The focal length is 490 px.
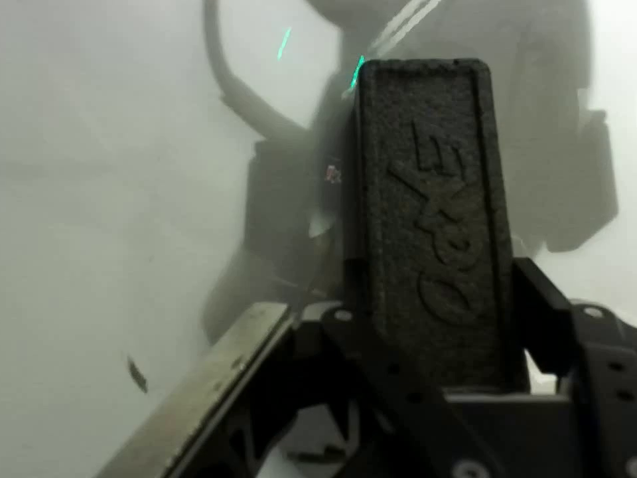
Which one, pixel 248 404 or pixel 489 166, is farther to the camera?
pixel 489 166

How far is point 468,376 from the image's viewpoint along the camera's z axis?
140mm

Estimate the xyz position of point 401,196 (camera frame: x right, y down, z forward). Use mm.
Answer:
(27, -14, 155)

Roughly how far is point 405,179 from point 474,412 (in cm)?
8.4

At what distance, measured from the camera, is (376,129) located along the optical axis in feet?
0.527

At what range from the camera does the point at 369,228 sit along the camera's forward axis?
0.151m

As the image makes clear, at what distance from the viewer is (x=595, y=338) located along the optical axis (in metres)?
0.109

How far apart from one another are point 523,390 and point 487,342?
0.68 inches

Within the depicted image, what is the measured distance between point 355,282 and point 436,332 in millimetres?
29

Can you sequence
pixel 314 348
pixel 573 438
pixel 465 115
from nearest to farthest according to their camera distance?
1. pixel 573 438
2. pixel 314 348
3. pixel 465 115

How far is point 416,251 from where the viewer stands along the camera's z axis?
15.0 cm

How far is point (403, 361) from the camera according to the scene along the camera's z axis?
9.7 cm

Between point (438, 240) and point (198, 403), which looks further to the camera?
point (438, 240)

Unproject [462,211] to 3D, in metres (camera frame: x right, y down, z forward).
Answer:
(0.047, -0.009, 0.154)

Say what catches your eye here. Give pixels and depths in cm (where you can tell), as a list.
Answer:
- drawing (138, 373)
- long block-shaped eraser (432, 166): 15.9 cm

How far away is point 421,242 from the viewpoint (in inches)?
5.96

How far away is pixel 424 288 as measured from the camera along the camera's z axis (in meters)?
0.147
